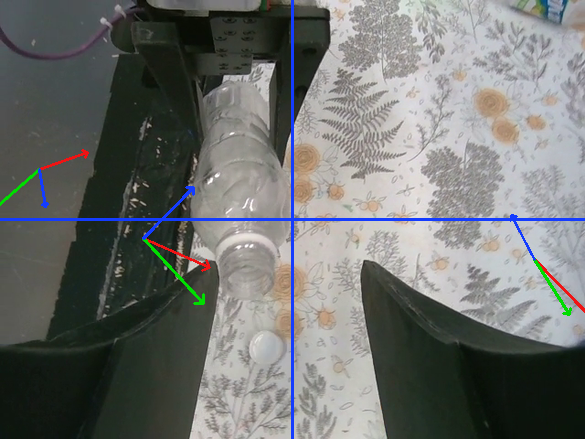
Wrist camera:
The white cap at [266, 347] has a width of 33 mm.
